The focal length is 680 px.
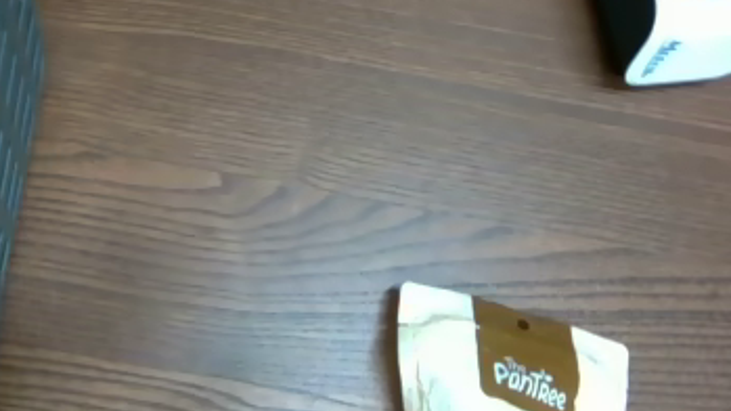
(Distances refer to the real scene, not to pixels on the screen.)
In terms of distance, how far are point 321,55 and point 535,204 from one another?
0.546 ft

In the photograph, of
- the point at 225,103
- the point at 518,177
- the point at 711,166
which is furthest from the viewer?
the point at 711,166

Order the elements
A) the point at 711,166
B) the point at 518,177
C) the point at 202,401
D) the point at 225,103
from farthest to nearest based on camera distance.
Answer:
the point at 711,166, the point at 518,177, the point at 225,103, the point at 202,401

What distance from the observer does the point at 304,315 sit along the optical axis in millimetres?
401

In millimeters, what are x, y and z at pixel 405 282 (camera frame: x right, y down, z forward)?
(23, 47, 421)

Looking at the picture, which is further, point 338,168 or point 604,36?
point 604,36

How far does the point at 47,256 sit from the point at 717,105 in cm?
45.1

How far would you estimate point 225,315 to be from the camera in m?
0.390

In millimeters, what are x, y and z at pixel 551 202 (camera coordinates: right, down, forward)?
(117, -1, 458)

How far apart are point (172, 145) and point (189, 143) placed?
0.010m

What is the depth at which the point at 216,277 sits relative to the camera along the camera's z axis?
394 millimetres

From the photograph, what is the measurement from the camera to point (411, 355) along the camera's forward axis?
0.381m

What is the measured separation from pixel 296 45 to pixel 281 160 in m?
0.078

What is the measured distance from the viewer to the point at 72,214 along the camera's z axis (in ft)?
1.252

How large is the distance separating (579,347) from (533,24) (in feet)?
0.710

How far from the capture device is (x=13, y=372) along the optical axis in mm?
352

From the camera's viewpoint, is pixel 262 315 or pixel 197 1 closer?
pixel 262 315

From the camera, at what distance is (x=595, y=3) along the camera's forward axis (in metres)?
0.503

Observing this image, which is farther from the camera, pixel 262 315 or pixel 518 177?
pixel 518 177

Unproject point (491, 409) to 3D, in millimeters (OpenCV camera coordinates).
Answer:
(65, 109, 368)

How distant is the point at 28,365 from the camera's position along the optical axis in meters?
0.355

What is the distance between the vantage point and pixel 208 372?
37.9cm

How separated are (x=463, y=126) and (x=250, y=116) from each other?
0.138m
